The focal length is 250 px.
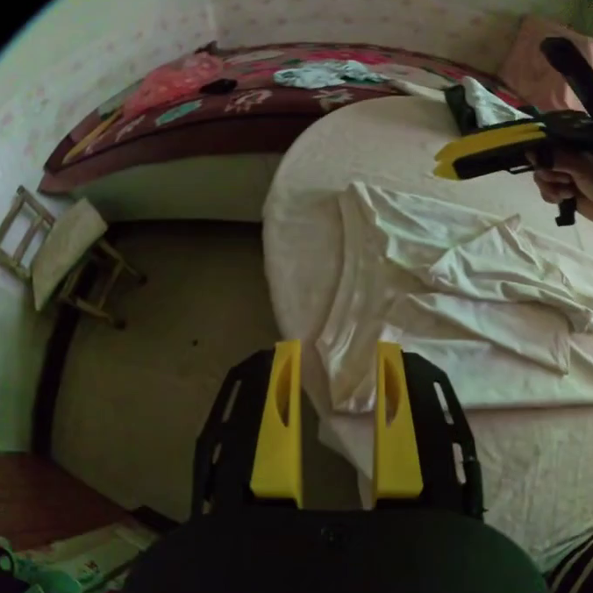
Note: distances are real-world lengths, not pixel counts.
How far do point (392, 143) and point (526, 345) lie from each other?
13.87 inches

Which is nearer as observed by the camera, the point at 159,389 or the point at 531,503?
the point at 531,503

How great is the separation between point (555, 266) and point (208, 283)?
3.981ft

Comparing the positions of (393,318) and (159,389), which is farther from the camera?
(159,389)

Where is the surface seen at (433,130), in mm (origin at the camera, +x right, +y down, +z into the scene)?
(242, -336, 377)

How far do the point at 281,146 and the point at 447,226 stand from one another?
23.88 inches

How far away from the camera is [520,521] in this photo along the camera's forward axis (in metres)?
0.10

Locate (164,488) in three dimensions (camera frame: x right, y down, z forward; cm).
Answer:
(-59.7, 74.6, 75.1)

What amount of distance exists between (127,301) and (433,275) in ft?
4.70

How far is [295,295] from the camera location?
229 mm

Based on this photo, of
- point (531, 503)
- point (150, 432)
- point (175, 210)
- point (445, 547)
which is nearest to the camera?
point (445, 547)

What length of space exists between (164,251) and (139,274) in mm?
187

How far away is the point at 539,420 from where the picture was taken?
0.14m

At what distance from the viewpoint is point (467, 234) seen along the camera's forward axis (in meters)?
0.24

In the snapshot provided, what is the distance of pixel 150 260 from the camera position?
4.213 feet

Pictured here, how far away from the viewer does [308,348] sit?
20.4 cm

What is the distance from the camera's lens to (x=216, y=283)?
1151 millimetres

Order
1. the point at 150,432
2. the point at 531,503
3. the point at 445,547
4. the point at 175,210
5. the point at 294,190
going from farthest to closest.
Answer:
1. the point at 175,210
2. the point at 150,432
3. the point at 294,190
4. the point at 531,503
5. the point at 445,547

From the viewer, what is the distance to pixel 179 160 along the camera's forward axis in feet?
2.57

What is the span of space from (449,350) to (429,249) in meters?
0.11

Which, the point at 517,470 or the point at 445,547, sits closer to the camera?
the point at 445,547

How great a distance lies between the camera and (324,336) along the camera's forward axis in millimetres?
204

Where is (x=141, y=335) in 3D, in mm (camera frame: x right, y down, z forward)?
(-764, 156, 1087)
